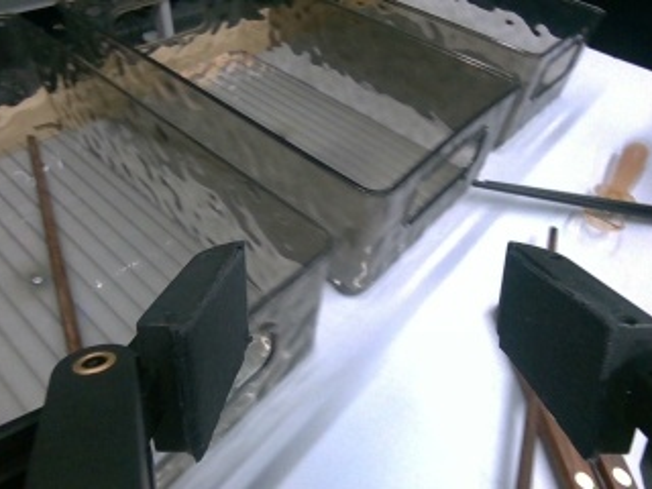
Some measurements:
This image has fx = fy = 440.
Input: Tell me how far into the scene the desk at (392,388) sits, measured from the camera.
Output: 21.1cm
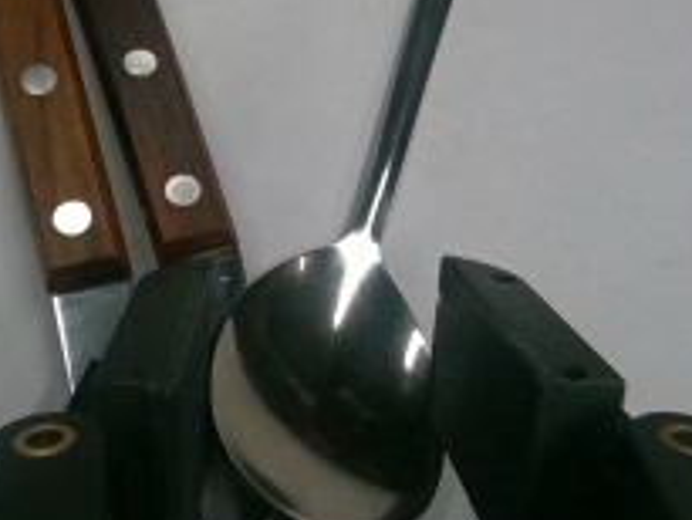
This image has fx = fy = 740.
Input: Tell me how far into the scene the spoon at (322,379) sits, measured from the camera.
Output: 9.1cm
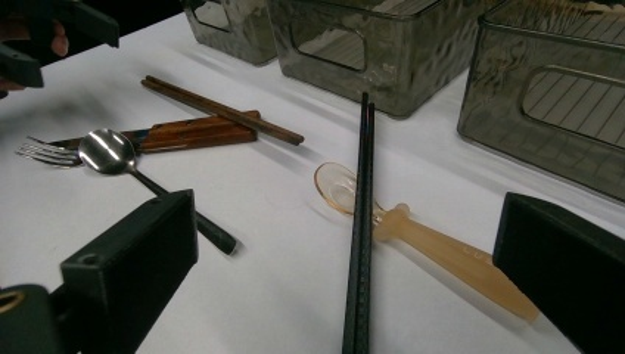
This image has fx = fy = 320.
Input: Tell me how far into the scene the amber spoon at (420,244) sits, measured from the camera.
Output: 16.1cm
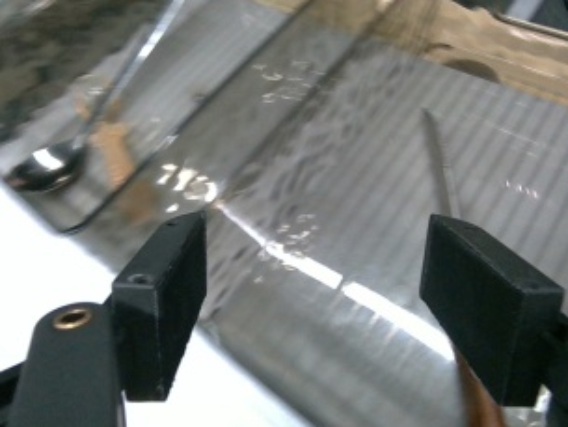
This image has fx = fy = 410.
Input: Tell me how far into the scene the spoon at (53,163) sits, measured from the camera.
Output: 26.9cm
